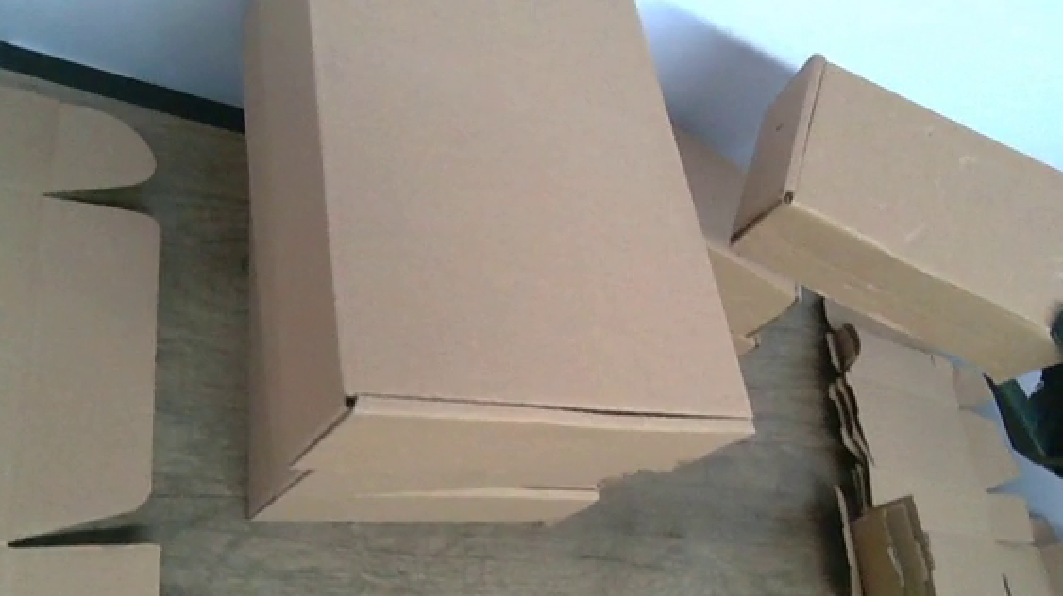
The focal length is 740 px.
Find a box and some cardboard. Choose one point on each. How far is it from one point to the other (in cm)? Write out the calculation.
Box: at (488, 310), depth ≈ 25.6 cm
Cardboard: at (865, 206), depth ≈ 35.8 cm
Offset in the image plane ≈ 19.6 cm
Depth offset = 35.8 - 25.6 = 10.2 cm
Straight-line distance = √(offset in the image plane² + depth offset²) = √(19.6² + 10.2²) = 22.1 cm
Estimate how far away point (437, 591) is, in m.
0.413
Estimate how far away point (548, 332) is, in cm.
26.7
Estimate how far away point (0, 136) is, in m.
0.372
